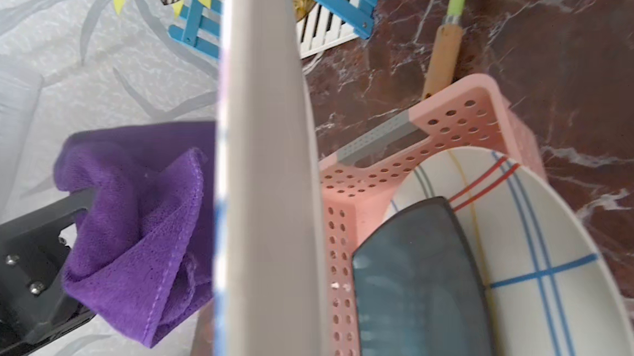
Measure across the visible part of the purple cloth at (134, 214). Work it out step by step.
Actual size: about 12.3 cm
Endpoints: (134, 126), (134, 339)
Apparent size = 339 - 126 = 213 px
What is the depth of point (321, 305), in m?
0.08
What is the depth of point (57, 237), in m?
0.23
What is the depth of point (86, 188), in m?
0.21
